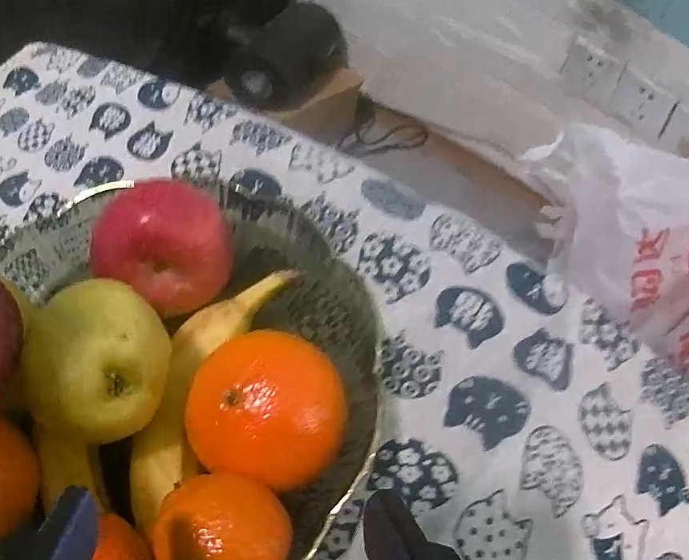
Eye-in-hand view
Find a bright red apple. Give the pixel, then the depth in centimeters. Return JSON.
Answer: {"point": [162, 248], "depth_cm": 21.5}
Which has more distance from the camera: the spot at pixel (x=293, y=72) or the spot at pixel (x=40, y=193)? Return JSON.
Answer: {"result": "spot at pixel (x=293, y=72)"}
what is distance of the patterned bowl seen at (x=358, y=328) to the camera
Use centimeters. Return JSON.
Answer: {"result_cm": 21.1}
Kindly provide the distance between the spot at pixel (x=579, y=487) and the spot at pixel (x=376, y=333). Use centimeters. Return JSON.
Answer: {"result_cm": 13.0}
